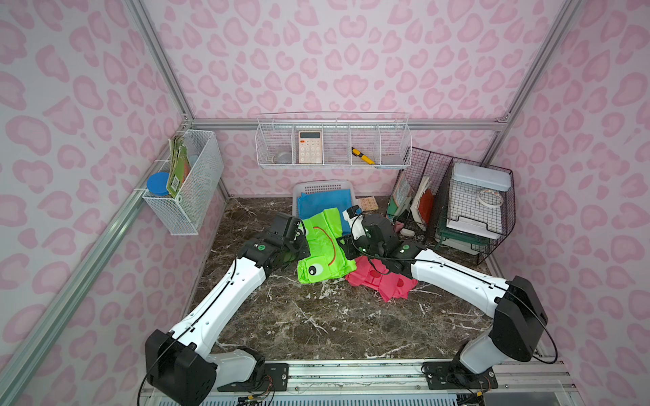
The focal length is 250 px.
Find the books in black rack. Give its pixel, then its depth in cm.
(422, 207), 107.6 cm
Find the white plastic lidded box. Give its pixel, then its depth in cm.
(472, 205), 90.7 cm
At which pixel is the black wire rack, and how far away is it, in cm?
(465, 209), 89.8 cm
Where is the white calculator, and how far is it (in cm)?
(310, 149), 95.9 cm
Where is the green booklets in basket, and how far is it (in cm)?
(180, 164), 74.3 cm
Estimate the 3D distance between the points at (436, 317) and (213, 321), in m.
0.72
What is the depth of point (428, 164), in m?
1.09
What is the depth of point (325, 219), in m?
0.82
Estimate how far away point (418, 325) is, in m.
0.84
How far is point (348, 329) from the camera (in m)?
0.84
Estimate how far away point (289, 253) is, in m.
0.62
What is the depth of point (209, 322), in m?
0.43
